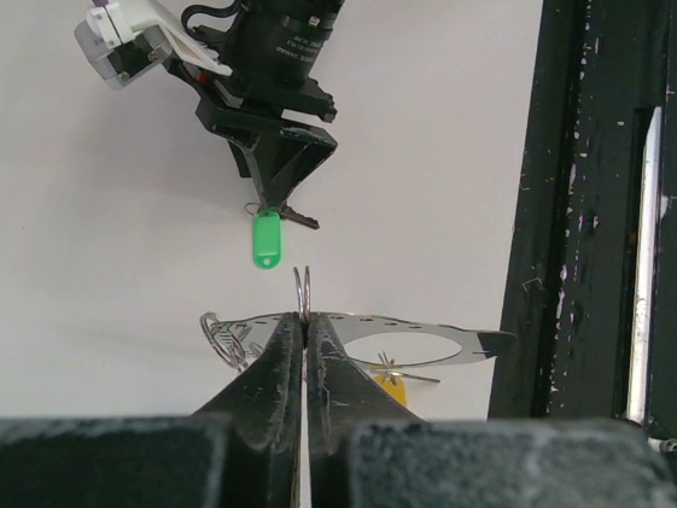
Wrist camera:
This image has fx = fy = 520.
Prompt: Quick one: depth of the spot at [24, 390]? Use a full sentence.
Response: The distance from the camera to the spot at [24, 390] is 0.402 meters.

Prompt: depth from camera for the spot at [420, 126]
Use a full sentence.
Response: Measured from the camera, the spot at [420, 126] is 0.431 meters away.

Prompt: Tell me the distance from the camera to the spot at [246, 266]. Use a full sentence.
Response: The camera is separated from the spot at [246, 266] by 0.411 meters.

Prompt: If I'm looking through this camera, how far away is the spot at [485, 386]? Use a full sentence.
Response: From the viewpoint of this photo, the spot at [485, 386] is 0.361 meters away.

